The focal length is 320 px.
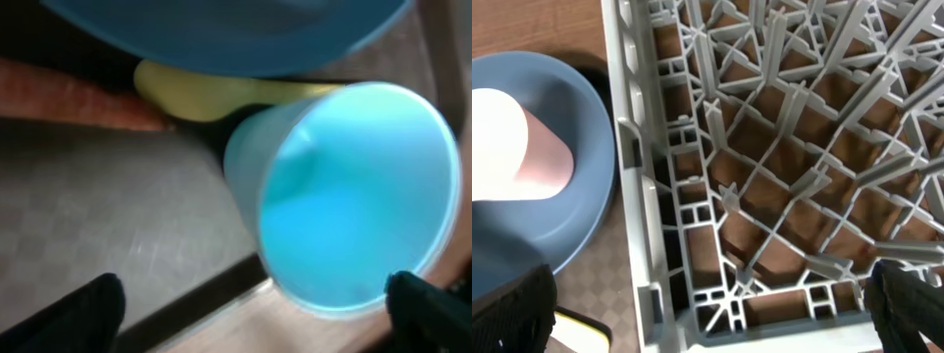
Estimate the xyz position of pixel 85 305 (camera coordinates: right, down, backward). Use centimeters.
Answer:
(-3.7, 3.2, -8.0)

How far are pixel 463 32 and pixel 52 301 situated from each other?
0.276m

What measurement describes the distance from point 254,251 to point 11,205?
12.2 cm

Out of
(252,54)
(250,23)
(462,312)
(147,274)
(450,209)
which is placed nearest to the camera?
(462,312)

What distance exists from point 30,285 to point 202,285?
8.4cm

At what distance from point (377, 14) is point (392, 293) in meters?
0.108

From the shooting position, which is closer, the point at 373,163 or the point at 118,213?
the point at 373,163

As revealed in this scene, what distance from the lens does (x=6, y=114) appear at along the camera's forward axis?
127 mm

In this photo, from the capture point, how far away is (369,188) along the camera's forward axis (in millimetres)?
137

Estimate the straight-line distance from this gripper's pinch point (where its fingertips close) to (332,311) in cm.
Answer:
3.0

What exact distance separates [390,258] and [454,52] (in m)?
0.142

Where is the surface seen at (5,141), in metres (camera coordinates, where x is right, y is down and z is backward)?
(-0.099, -0.015, -0.141)

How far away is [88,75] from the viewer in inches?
5.65

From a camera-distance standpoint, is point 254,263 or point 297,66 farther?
point 254,263

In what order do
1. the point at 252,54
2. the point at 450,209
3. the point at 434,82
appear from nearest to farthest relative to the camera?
the point at 450,209 < the point at 252,54 < the point at 434,82

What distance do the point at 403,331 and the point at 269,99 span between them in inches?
4.77

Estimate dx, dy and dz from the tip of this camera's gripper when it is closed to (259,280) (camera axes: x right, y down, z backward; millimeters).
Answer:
(9, 25, -84)

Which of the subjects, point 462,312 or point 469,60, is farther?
point 469,60

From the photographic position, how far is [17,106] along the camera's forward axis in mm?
124

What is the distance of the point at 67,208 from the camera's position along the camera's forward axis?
15.4cm

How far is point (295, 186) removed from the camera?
0.576 ft

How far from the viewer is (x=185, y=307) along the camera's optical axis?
17.8cm

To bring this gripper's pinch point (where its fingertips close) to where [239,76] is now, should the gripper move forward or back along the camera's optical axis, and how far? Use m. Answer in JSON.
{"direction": "forward", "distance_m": 0.019}

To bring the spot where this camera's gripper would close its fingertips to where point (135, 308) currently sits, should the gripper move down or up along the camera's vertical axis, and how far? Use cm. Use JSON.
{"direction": "down", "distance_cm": 3.7}

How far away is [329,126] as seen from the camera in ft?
0.502

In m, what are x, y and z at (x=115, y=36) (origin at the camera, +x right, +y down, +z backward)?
(-0.038, -0.044, -0.102)

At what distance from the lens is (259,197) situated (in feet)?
0.296
